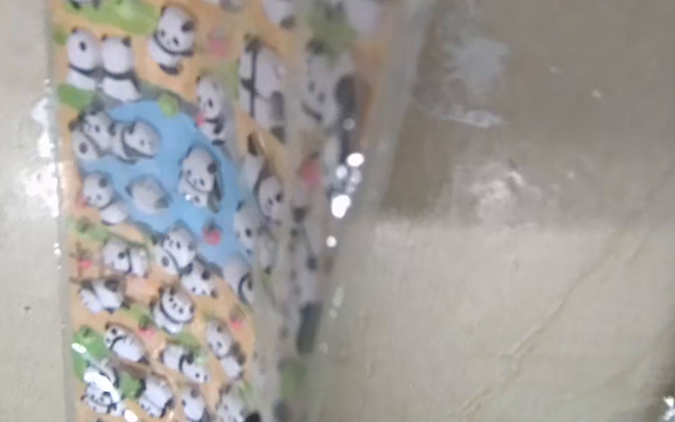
> Check if pixel (434, 363) is closer to camera than pixel (246, 196). Reply YES or NO.
NO
> Check if pixel (215, 381) is closer to camera than pixel (3, 91). Reply YES or NO.
NO
> If I drew a straight line from pixel (3, 91) to pixel (536, 292), how long would it be (cm)? Roughly is fine.
It comes to 13 centimetres.
> the depth at pixel (608, 334) (cm)? Roughly is fine.
Its depth is about 14 centimetres.
